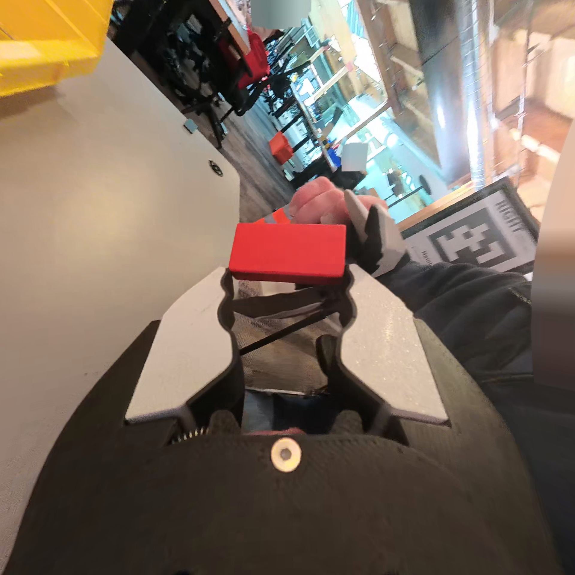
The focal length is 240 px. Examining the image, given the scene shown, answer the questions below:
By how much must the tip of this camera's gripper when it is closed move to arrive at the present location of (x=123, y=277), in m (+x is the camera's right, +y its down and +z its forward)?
(-0.147, 0.001, 0.073)

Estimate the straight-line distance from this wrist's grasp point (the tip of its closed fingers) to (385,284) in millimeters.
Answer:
336

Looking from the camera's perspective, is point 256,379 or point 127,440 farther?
point 256,379

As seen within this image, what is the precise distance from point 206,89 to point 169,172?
3.108 m

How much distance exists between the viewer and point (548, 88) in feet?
10.231

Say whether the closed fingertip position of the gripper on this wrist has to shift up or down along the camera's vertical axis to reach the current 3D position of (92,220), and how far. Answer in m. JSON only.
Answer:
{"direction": "up", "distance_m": 0.050}

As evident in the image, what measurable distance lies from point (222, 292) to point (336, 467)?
0.075 metres

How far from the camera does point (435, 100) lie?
12.382ft

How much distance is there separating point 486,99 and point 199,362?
16.203 ft

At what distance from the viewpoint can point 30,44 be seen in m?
0.185

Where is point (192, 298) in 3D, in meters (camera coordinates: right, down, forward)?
(-0.039, 0.005, 0.100)

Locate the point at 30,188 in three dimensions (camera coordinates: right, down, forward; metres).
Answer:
(-0.199, -0.077, 0.187)

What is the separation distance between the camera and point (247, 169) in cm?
268.9

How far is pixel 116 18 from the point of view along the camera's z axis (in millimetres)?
1791

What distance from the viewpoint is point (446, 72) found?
345.0 centimetres

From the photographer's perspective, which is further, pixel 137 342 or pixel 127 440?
pixel 137 342

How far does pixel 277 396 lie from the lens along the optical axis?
379 mm

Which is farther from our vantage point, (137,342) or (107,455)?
(137,342)

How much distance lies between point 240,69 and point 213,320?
7.345 ft

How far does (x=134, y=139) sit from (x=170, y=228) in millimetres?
135

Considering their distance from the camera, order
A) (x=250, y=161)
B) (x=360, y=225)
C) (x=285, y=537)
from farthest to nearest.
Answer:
(x=250, y=161) > (x=360, y=225) > (x=285, y=537)

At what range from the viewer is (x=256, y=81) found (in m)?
1.863

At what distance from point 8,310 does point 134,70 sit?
0.442 m

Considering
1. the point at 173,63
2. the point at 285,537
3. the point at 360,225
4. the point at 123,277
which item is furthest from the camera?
the point at 173,63

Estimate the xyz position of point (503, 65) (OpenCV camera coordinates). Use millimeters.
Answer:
(2945, -3022, 3288)

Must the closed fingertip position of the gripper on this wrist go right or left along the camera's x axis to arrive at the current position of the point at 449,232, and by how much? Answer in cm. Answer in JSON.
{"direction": "right", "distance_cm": 46.1}

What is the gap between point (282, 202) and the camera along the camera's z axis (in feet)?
10.632
